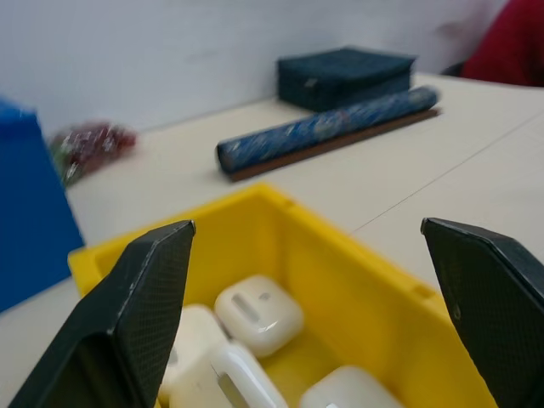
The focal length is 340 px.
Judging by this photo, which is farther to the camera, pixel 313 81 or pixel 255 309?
pixel 313 81

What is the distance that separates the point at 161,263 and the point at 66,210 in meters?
0.229

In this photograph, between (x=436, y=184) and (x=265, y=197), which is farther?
(x=436, y=184)

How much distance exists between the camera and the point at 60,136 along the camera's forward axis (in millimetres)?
434

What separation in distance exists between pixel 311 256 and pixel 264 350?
0.061 m

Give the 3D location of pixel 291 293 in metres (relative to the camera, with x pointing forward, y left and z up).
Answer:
(0.227, -0.015, -0.060)

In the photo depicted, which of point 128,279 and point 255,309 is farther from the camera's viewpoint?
point 255,309

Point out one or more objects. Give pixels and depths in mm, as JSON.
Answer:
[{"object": "case", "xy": [257, 313], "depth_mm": 206}]

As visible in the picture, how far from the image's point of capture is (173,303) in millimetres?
81

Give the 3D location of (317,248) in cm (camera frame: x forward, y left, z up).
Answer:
(18.7, -2.7, -2.4)

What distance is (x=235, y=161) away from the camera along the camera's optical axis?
0.399 meters

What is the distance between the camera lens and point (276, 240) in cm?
22.1

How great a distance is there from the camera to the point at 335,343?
0.202 meters

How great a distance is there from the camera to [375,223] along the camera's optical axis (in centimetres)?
30.8

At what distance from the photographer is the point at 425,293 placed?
14.0 cm

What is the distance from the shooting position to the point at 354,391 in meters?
0.158

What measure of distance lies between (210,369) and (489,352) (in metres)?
0.141

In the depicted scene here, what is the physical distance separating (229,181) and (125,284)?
334mm
